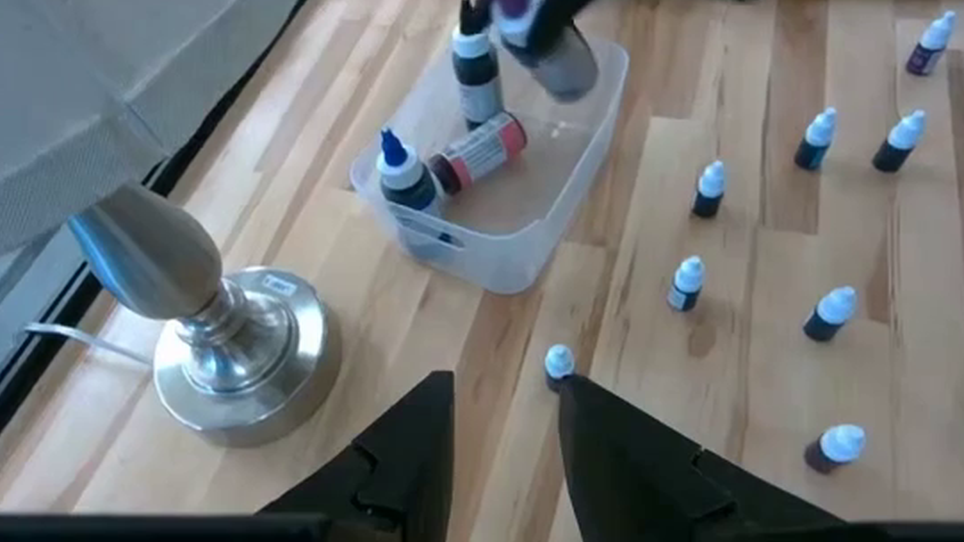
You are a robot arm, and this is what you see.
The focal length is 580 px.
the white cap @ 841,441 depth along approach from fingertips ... 16.8 centimetres
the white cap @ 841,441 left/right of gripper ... right
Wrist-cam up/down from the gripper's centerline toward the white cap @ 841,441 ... down
